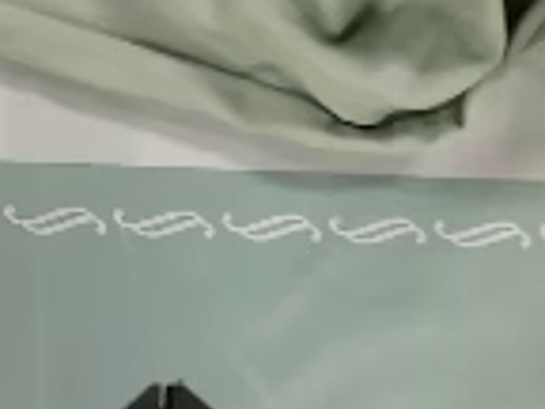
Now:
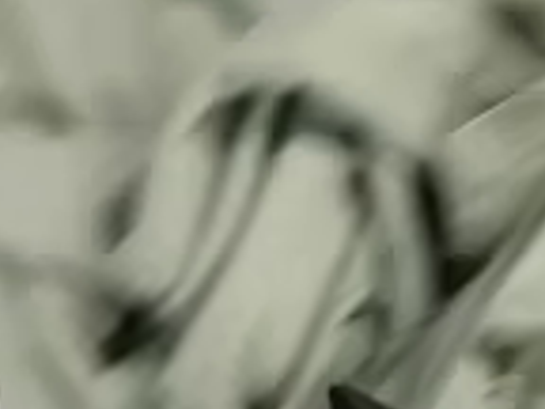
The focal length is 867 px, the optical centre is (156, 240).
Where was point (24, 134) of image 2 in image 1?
out of view
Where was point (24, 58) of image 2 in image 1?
out of view
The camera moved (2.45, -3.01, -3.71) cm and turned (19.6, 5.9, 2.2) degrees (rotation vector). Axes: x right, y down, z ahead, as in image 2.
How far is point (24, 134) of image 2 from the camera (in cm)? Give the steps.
In image 1: out of view, so can't triangulate
Depth by eye ≈ 32.3 cm
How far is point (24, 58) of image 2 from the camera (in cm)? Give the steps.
In image 1: out of view, so can't triangulate
Depth by eye ≈ 32.2 cm
